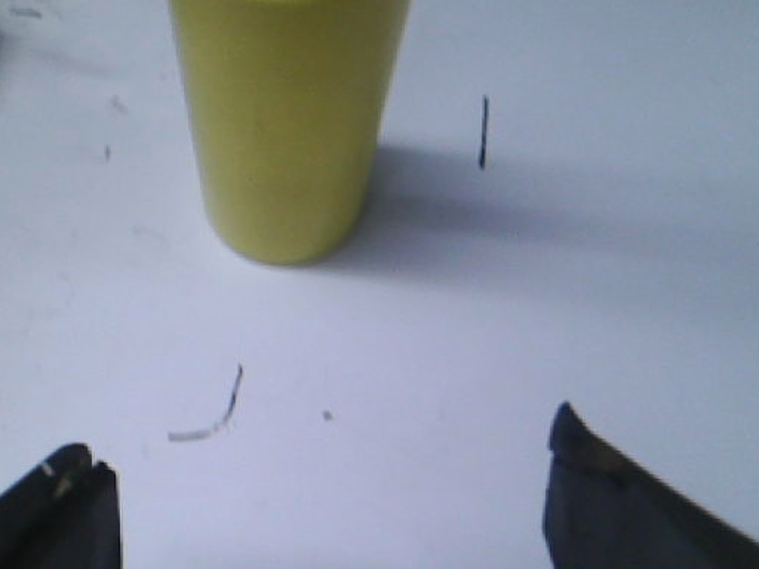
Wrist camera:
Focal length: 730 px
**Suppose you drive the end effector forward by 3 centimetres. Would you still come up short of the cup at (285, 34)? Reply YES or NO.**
YES.

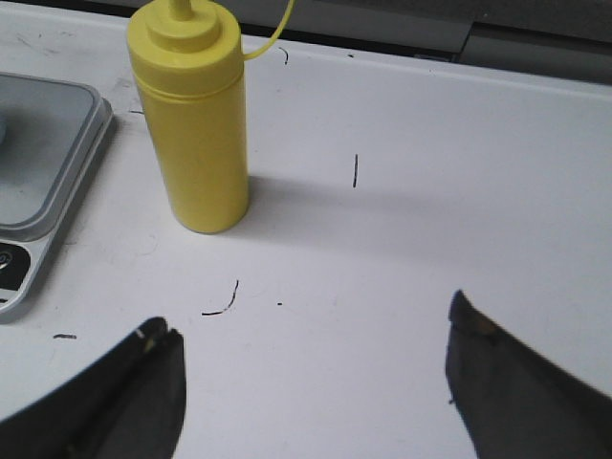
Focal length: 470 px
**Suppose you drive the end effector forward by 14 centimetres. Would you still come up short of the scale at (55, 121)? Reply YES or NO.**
YES.

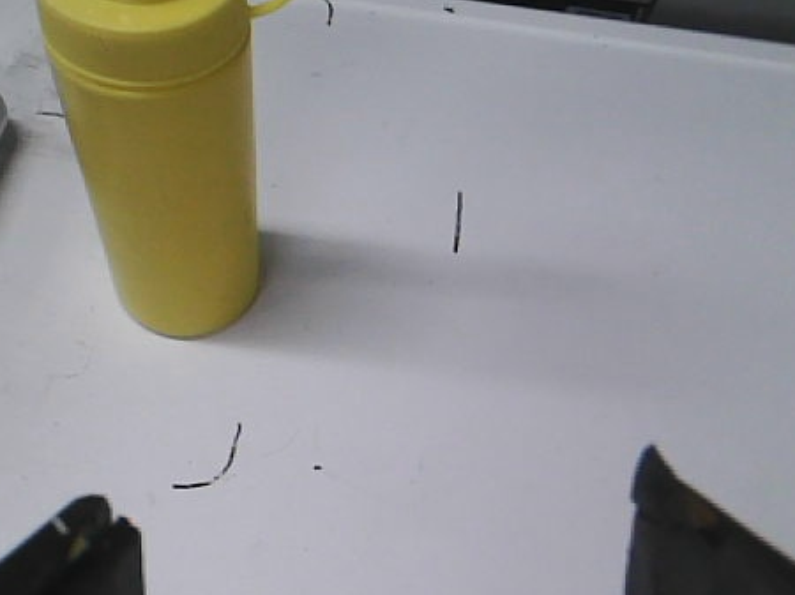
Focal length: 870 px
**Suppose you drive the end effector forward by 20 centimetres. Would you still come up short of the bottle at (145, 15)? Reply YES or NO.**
NO.

